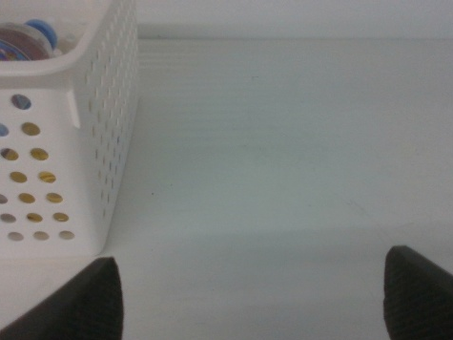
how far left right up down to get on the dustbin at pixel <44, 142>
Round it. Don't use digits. Eleven centimetres left and zero centimetres up.
